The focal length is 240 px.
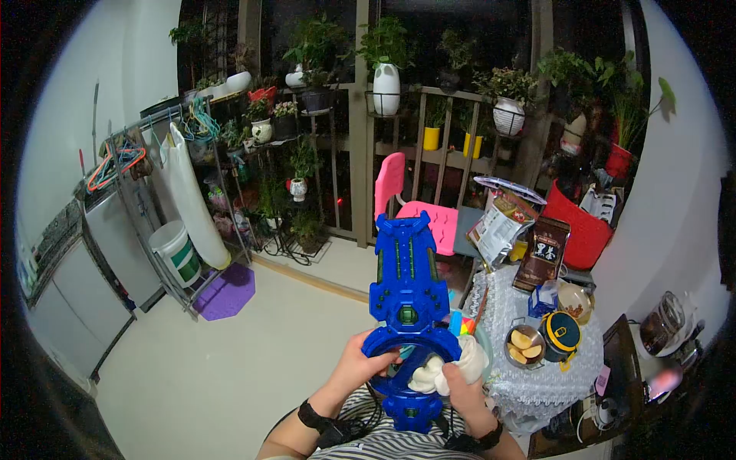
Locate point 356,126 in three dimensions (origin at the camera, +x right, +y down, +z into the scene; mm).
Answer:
(-112, -566, 1192)

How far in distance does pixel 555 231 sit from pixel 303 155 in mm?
1246

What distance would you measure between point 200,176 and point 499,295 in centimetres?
210.3

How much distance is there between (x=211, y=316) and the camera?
119.7 centimetres

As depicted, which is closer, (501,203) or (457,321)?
(457,321)

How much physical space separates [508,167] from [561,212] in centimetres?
37.9

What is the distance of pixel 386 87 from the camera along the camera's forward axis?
0.895 m

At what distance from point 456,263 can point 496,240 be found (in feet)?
2.024

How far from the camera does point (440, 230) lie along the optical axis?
112.9 cm

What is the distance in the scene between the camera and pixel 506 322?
2.003 ft

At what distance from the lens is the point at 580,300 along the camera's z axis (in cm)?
62.9

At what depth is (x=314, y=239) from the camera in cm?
152.8

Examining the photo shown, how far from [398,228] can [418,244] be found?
0.099 feet

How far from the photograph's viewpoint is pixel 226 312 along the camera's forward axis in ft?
4.073

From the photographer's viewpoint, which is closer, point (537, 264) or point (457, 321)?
point (457, 321)

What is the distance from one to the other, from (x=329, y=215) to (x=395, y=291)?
4.688 feet

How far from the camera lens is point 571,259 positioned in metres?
0.792

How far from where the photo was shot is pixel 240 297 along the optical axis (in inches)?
53.58

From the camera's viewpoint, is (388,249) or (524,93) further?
(524,93)

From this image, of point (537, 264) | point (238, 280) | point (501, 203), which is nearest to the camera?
point (537, 264)

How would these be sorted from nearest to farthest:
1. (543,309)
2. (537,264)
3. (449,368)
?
(449,368) < (543,309) < (537,264)

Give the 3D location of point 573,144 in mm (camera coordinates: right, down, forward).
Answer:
(854, -380, 709)

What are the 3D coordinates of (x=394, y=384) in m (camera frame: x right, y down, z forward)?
(0.029, 0.247, 0.325)
